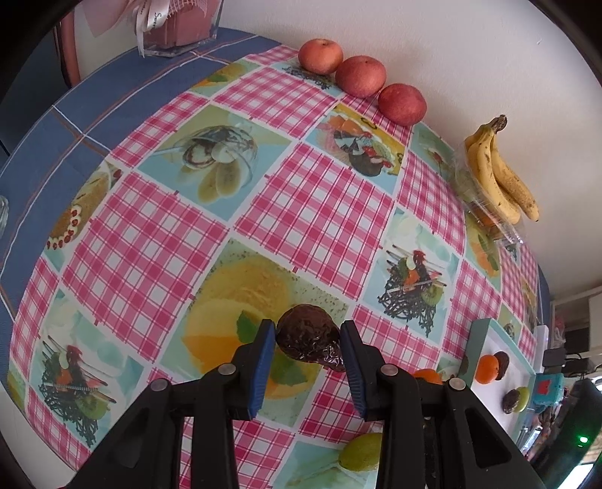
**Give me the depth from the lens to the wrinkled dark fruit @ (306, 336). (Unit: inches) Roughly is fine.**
approximately 4 in

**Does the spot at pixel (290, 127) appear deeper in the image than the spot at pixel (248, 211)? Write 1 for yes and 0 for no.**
1

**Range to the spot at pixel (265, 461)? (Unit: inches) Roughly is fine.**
approximately 5 in

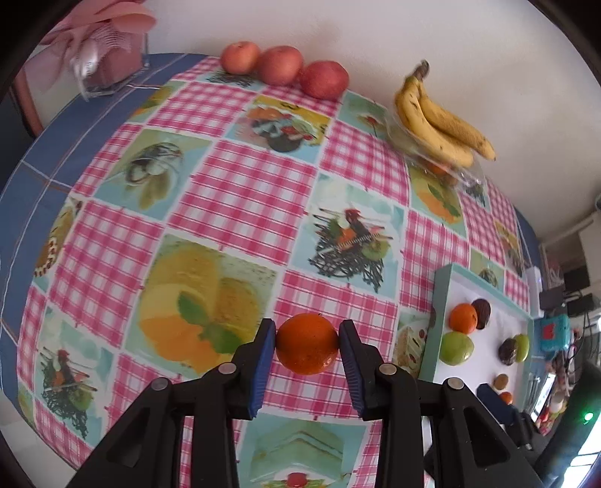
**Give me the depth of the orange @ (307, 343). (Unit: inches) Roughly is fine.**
approximately 4 in

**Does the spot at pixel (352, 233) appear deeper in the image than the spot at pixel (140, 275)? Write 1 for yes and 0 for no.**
1

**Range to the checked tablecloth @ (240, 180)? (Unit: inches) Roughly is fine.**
approximately 9 in

